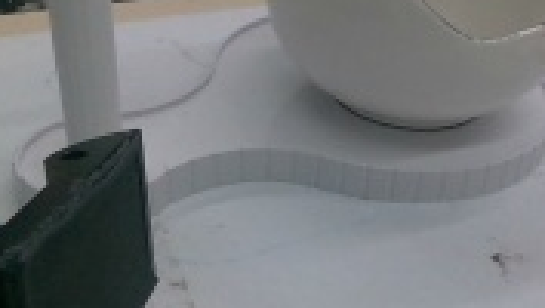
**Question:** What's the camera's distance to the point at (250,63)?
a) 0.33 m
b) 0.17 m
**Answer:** a

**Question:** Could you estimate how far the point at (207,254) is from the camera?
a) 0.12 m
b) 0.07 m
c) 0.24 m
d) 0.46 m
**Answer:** c

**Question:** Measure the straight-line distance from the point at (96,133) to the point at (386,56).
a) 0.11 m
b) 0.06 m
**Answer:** a

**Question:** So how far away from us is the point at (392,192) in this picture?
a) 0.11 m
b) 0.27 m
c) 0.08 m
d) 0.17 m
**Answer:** b

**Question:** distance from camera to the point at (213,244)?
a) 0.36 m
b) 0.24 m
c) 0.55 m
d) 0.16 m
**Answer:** b

